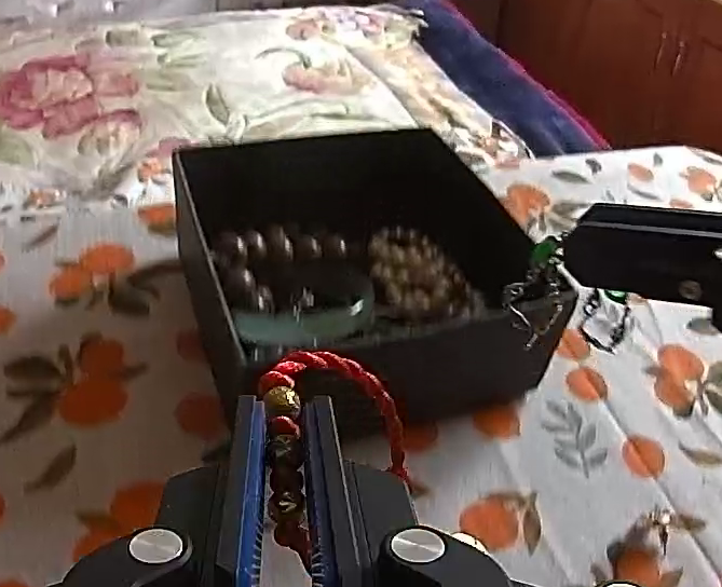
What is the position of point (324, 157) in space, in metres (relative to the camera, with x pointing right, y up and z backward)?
(-0.016, 0.063, -0.302)

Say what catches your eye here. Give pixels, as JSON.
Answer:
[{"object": "black box", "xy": [201, 209]}, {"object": "green bangle", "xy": [309, 317]}]

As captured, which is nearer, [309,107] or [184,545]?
[184,545]

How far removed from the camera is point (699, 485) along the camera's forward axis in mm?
246

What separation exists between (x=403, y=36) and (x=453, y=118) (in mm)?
359

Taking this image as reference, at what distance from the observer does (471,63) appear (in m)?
1.254

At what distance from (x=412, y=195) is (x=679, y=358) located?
15.7cm

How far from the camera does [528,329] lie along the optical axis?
0.770 ft

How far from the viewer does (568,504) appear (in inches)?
9.25

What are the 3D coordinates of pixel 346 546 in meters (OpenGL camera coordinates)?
(-0.001, -0.034, -0.084)

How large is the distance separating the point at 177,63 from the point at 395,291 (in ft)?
3.197

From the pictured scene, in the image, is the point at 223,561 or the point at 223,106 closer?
the point at 223,561

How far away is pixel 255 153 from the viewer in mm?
288

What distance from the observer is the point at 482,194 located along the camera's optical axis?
0.931ft

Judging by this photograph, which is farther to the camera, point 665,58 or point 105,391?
point 665,58

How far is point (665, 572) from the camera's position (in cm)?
21.5

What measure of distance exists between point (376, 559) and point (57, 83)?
3.693 feet

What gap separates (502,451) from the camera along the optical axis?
25.0 cm
